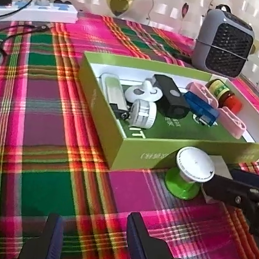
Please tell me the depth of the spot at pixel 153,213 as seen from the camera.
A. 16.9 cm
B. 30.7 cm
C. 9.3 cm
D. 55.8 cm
A
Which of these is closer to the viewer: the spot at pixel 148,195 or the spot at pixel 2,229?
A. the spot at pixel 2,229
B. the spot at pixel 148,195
A
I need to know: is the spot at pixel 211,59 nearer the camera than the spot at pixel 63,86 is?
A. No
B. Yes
A
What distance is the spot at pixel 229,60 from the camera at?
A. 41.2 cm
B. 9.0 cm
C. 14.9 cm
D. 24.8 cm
A
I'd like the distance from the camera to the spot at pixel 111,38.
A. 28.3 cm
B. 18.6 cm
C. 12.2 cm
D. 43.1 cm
D
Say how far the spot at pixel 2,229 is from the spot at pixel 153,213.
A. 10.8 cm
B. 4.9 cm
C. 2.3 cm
A
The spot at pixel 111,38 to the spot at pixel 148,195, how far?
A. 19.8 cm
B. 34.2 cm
B
